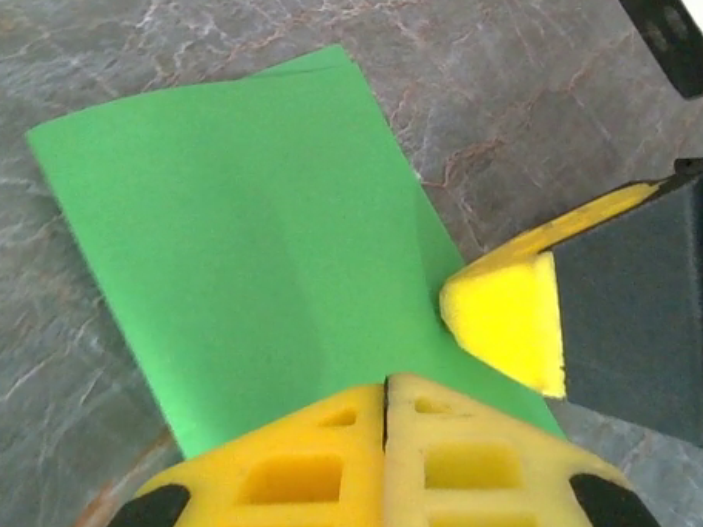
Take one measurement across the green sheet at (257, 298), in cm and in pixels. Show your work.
Real span ≈ 8.8 cm
Endpoints: (138, 359), (432, 210)
Apparent span = sqrt((432 - 138)^2 + (359 - 210)^2) = 330 px
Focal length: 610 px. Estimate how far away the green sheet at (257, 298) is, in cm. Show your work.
Depth = focal length * real span / apparent span = 610 * 8.8 / 330 = 16.3 cm
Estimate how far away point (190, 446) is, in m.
0.130
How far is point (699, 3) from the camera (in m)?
0.137
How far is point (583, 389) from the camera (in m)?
0.139
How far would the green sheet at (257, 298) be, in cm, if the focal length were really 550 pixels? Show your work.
Depth = focal length * real span / apparent span = 550 * 8.8 / 330 = 14.7 cm
